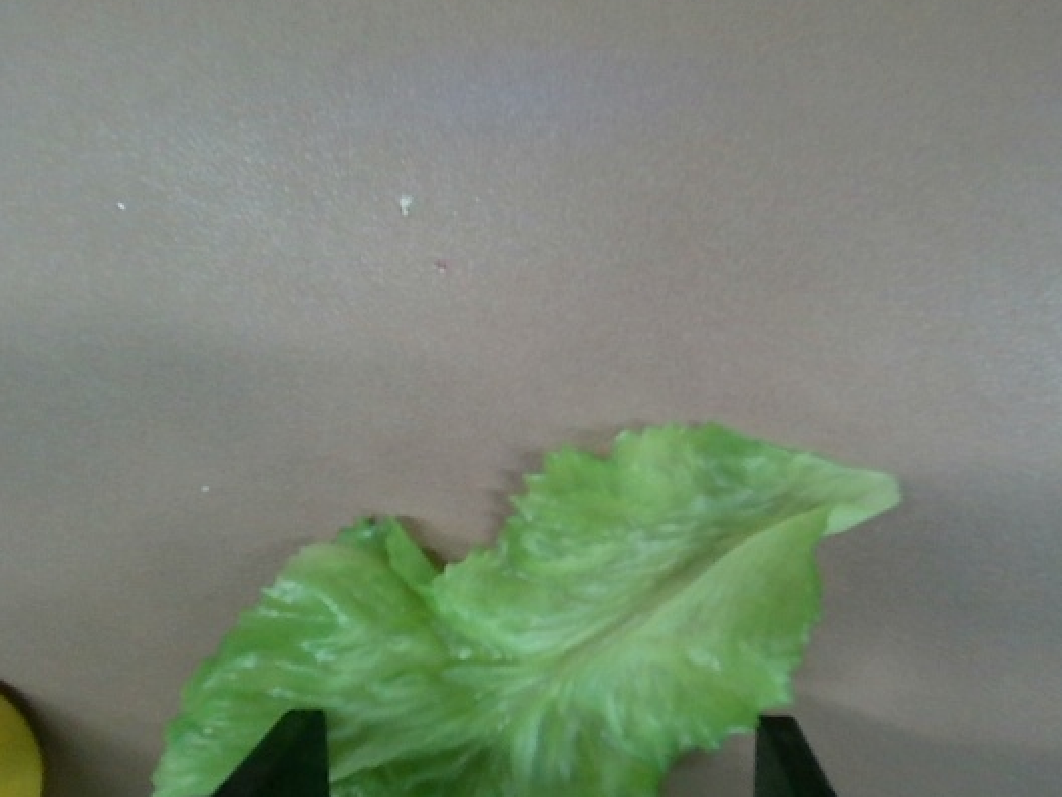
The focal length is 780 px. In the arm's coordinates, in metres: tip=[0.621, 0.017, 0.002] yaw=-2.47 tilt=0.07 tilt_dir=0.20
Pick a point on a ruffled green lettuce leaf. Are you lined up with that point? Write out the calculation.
Ruffled green lettuce leaf: pixel (510, 693)
Spot straight below the gripper: (547, 737)
Gap right in the image ≈ -0.005 m
Gap up in the image ≈ 0.013 m
Image right, in the arm's axes = (cos(yaw), sin(yaw)) = (cos(-2.47), sin(-2.47)) = (-0.783, -0.622)
Image up, in the arm's axes = (-sin(yaw), cos(yaw)) = (0.622, -0.783)
Move = gap right × image right + gap up × image up = -0.005 × (-0.783, -0.622) + 0.013 × (0.622, -0.783) = (0.012, -0.007) m
Goal = tip + move = (0.621, 0.017) + (0.012, -0.007) = (0.633, 0.010) m
Length of the move = √(0.012² + (-0.007)²) = 0.014 m
Lined up (within 0.02 m)? 0.014 < 0.02, so yes
